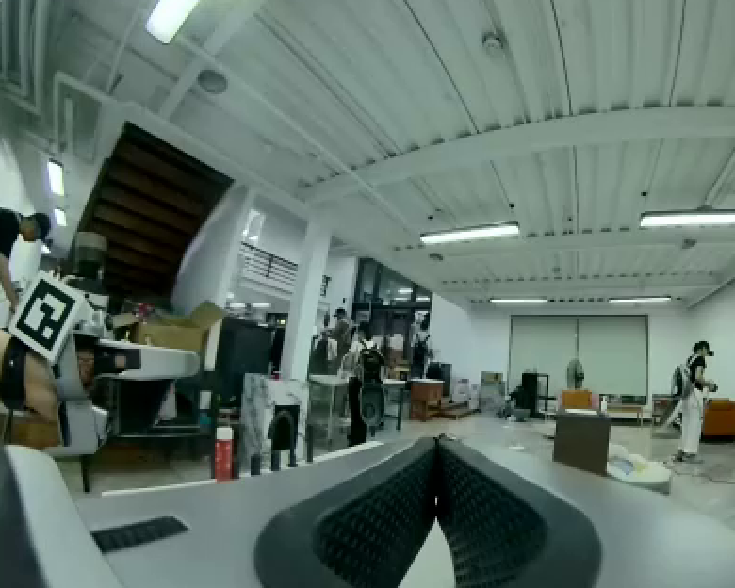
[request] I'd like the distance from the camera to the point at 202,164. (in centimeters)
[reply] 276 cm
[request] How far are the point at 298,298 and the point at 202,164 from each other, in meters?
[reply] 1.78 m
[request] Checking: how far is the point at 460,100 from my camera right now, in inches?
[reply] 68 in
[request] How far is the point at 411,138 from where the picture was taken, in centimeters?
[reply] 221 cm
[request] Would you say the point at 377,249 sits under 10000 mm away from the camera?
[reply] Yes
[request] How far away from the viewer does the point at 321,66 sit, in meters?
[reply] 1.69 m
